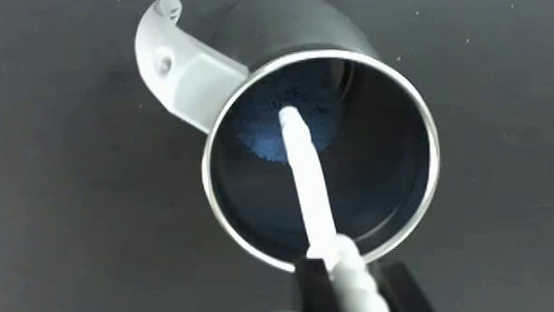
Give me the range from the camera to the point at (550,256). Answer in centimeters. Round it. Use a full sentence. Relative to the camera, the point at (550,256) sits at a depth of 52 centimeters.
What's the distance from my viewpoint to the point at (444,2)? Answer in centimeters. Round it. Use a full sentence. The depth of the point at (444,2) is 47 centimeters.
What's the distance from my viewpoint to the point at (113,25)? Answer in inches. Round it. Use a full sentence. The distance between the lens and the point at (113,25) is 18 inches.
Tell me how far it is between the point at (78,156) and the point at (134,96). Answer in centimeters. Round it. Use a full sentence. The estimated distance from the point at (134,96) to the point at (78,156) is 6 centimeters.
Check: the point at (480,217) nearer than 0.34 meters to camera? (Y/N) N
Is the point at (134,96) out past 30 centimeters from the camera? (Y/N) Y
